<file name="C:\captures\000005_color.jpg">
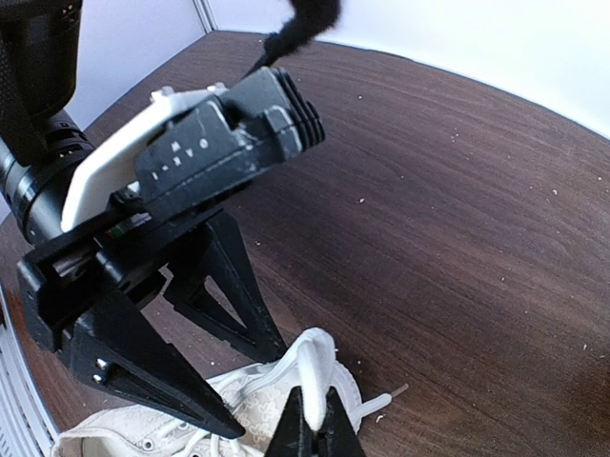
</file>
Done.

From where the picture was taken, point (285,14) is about 558mm away.
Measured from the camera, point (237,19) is 642mm away.
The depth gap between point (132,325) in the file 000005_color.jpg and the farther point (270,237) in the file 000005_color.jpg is 228mm.
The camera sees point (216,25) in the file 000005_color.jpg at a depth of 694mm.
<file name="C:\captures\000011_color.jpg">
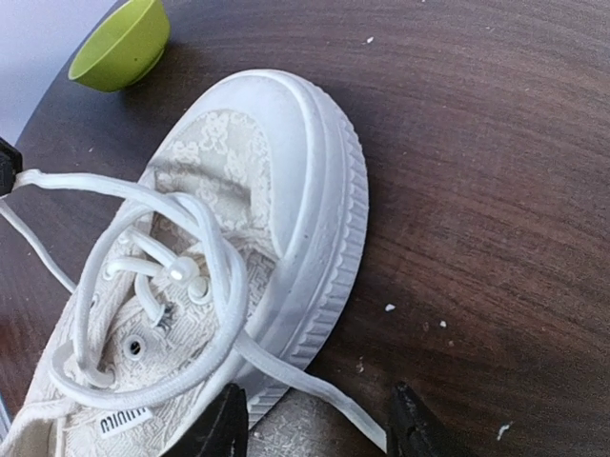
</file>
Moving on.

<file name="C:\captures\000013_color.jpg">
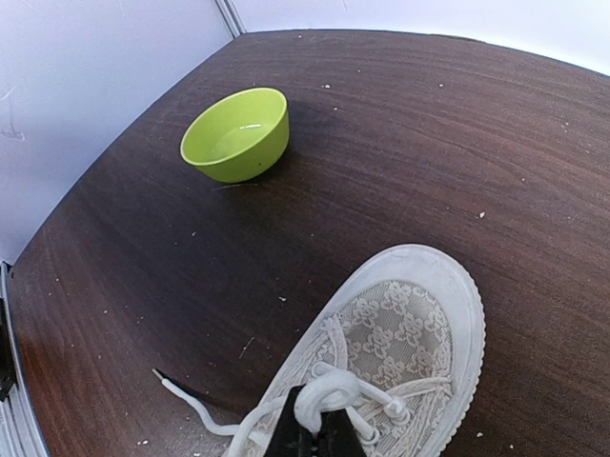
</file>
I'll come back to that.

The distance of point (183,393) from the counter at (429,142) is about 291mm.
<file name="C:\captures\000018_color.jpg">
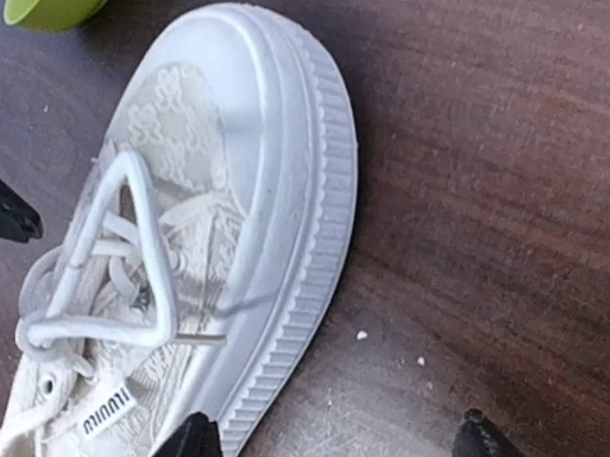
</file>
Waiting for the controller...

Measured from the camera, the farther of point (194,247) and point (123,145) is point (123,145).
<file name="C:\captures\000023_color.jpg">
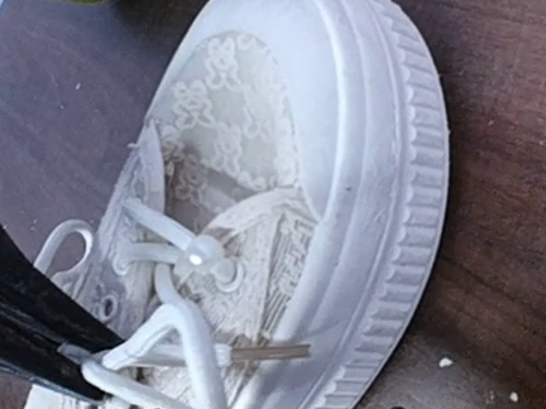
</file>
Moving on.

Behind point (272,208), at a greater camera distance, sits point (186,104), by 30mm.
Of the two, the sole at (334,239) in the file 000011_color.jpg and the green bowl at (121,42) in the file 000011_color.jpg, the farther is the green bowl.
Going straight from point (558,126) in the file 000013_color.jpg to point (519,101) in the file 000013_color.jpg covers 51mm.
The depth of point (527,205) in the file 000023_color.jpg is 123mm.
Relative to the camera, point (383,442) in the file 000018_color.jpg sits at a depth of 141mm.
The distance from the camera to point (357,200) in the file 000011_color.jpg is 112mm.
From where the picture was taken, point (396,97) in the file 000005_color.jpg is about 408mm away.
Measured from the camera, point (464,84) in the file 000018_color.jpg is 146mm away.
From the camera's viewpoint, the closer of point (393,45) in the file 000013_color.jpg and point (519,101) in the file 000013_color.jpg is point (519,101) in the file 000013_color.jpg.
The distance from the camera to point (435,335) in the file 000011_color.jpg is 109mm.
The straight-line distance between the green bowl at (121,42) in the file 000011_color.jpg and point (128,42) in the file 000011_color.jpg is 6mm.
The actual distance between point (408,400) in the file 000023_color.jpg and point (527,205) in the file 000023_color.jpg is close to 62mm.
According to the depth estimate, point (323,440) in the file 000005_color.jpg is 66mm from the camera.
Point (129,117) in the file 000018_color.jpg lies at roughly 158mm from the camera.
